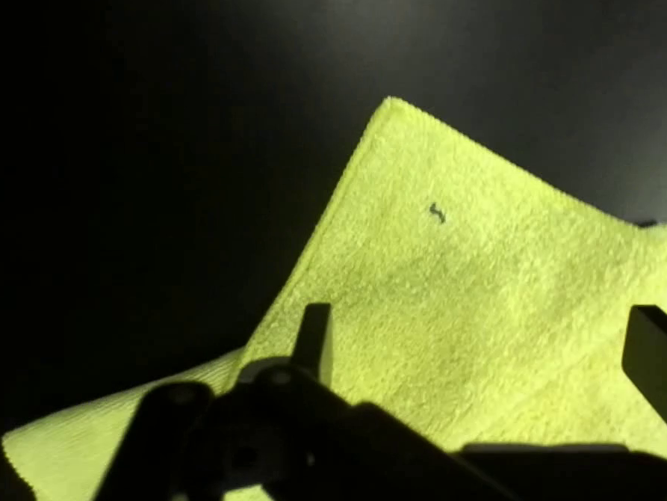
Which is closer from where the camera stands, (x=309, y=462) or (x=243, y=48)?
(x=309, y=462)

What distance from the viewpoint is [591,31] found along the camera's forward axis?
0.718ft

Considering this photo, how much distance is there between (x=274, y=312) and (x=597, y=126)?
16.3 centimetres

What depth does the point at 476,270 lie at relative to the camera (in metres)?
0.23

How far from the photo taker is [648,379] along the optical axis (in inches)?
5.53

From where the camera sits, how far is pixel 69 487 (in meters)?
0.28

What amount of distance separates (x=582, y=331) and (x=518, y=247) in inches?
1.75

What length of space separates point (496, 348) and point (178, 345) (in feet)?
0.49

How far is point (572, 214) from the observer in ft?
0.74

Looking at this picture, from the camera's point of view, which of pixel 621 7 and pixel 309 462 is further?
pixel 621 7

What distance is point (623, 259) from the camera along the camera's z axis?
22.1 cm

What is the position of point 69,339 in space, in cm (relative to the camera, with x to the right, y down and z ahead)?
(-12.7, 4.3, 27.7)

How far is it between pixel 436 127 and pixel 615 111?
0.07 meters

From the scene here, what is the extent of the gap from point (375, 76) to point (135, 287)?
14.8cm

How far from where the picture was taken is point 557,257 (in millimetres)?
227

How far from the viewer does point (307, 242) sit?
251 millimetres

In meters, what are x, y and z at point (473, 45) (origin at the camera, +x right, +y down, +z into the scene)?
(0.059, -0.087, 0.227)

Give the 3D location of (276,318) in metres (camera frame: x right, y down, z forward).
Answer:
(-0.026, 0.031, 0.254)

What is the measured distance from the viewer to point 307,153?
0.806 feet

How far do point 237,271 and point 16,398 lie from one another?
132mm
